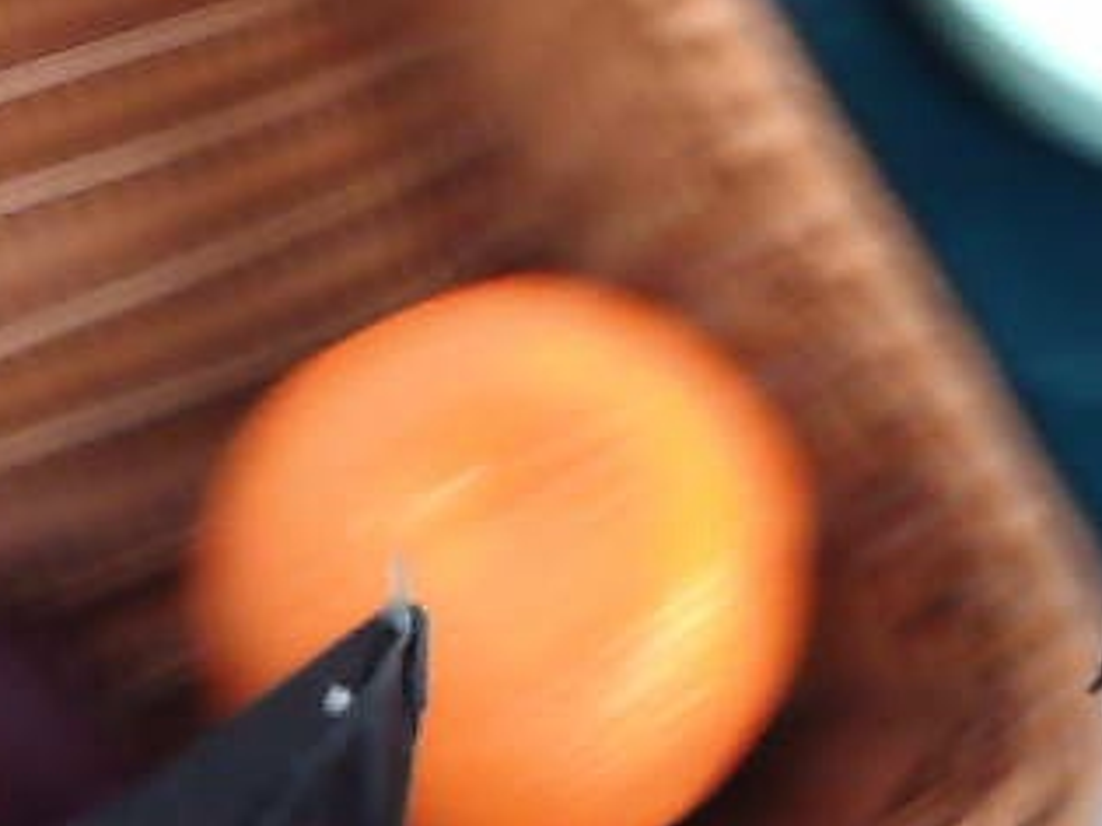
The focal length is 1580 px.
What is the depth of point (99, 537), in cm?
24.5
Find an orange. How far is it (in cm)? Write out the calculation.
Location: (533, 453)
Endpoints: (292, 376), (743, 753)
Size in the image = sqrt((743 - 292)^2 + (753 - 376)^2) = 588 px
Physical size ≈ 7.6 cm
Distance from the camera = focal length * physical size / size in the image = 1580 * 7.6 / 588 = 20.4 cm
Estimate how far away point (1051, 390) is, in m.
0.283
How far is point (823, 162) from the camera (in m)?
0.227
